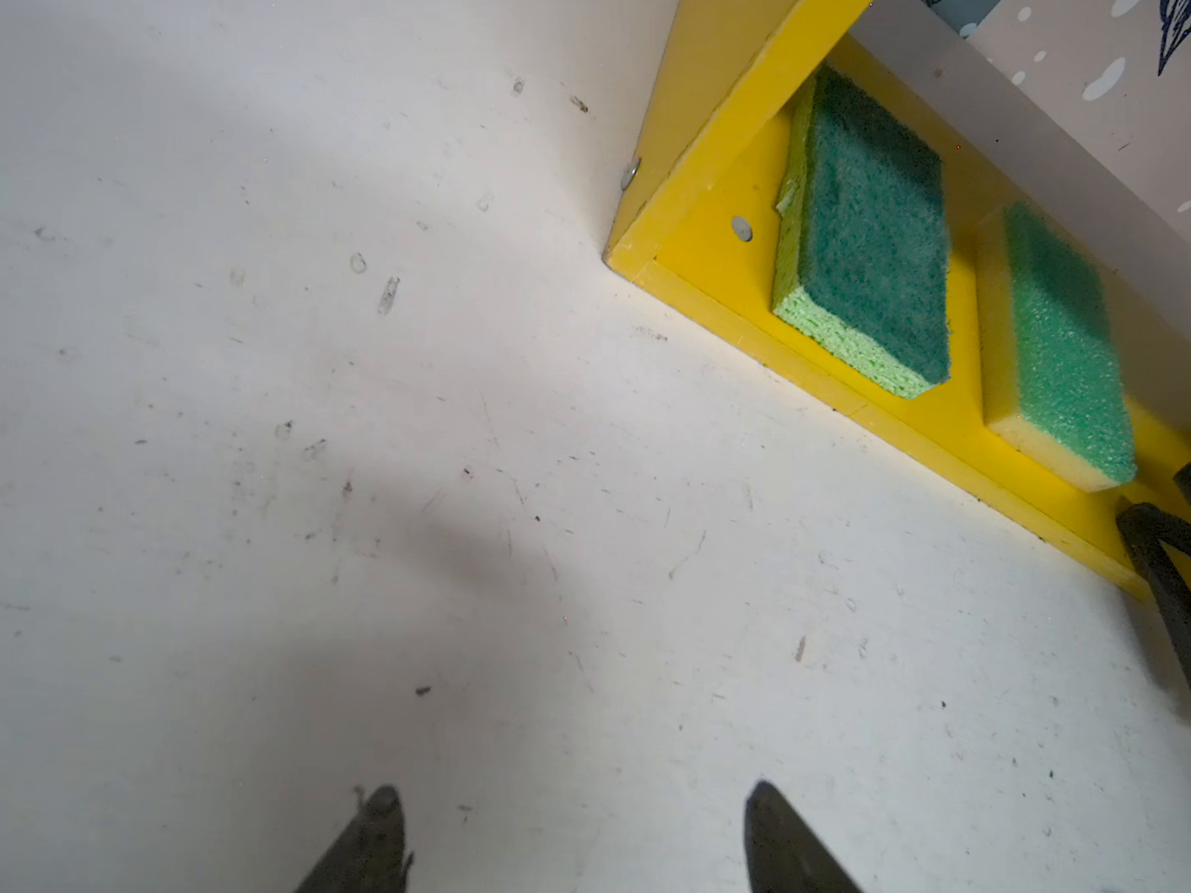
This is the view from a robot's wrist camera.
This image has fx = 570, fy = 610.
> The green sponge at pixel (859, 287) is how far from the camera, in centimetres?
About 19.6 centimetres
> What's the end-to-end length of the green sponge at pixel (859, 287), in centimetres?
About 11.6 centimetres
